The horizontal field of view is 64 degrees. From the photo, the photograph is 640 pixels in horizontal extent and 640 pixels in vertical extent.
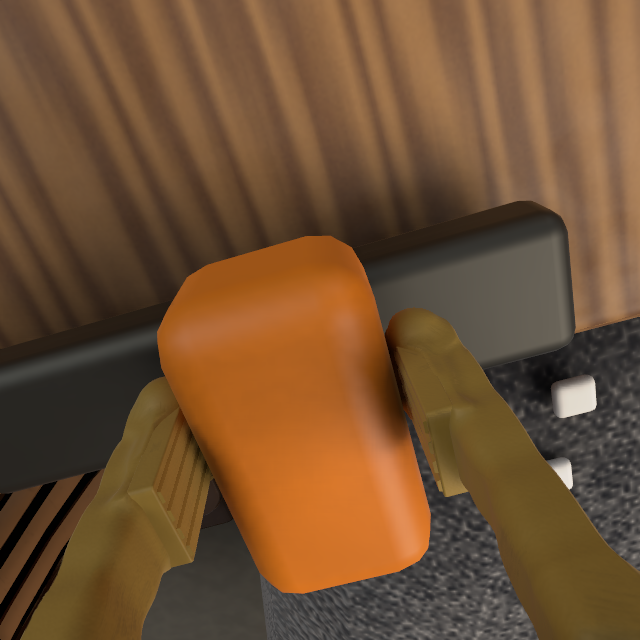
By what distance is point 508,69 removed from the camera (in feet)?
0.571

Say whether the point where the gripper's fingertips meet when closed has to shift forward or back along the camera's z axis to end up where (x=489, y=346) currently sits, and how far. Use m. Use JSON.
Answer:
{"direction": "forward", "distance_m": 0.032}

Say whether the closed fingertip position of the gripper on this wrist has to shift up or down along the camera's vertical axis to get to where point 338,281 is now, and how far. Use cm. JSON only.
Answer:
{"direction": "up", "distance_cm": 2.7}

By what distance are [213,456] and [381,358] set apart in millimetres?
44

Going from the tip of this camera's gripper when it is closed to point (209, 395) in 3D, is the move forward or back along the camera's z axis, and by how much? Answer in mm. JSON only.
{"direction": "back", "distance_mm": 28}

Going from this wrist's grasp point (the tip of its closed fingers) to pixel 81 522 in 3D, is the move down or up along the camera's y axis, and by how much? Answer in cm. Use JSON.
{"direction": "down", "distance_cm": 1.9}

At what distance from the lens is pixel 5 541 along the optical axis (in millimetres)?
622

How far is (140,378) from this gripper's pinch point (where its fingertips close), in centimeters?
6.2

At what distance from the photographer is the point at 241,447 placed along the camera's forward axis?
0.112m

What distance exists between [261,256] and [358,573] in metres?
0.084

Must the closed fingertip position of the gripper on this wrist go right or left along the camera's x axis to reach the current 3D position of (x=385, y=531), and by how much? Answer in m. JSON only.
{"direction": "right", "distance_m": 0.021}

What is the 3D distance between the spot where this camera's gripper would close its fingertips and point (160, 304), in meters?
0.072

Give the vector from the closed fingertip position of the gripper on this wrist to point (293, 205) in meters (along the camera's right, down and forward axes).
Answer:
(-0.004, -0.062, 0.056)

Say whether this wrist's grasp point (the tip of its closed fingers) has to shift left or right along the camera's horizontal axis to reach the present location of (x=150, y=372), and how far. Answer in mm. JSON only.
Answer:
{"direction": "left", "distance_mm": 50}

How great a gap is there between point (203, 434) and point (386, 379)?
4.2cm

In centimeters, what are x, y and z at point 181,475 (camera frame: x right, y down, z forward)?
(-3.0, 3.4, 11.1)

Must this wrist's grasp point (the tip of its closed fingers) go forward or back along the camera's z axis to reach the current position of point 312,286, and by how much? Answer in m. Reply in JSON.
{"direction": "back", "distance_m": 0.032}

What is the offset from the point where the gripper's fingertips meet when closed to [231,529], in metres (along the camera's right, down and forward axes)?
(-0.202, 0.471, 1.056)

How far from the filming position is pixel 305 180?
187 millimetres

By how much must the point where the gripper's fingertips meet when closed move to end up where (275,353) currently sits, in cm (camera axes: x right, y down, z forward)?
(-0.3, -1.3, -3.1)
